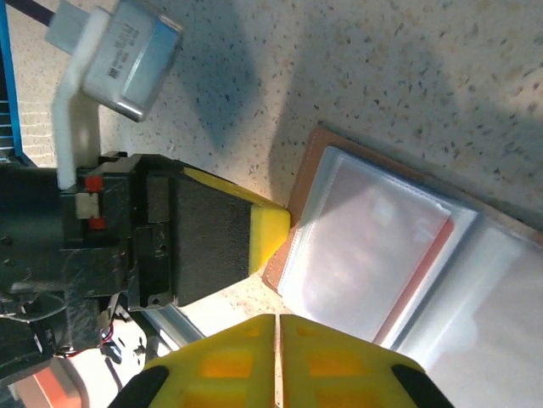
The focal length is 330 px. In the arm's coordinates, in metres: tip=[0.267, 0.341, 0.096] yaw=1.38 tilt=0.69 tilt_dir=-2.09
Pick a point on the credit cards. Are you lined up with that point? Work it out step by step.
Credit cards: pixel (369, 242)
Where the gripper would land if it went straight down: (377, 252)
Gap right in the image ≈ -0.004 m
Gap up in the image ≈ 0.004 m
Image right, in the arm's axes = (cos(yaw), sin(yaw)) = (cos(1.38), sin(1.38)) = (0.190, 0.982)
Image up, in the arm's axes = (-sin(yaw), cos(yaw)) = (-0.982, 0.190)
Move = gap right × image right + gap up × image up = -0.004 × (0.190, 0.982) + 0.004 × (-0.982, 0.190) = (-0.005, -0.003) m
Target = tip + move = (0.267, 0.341) + (-0.005, -0.003) = (0.262, 0.338) m
Length of the move = √((-0.005)² + (-0.003)²) = 0.006 m
Lined up (within 0.02 m)? 0.006 < 0.02, so yes
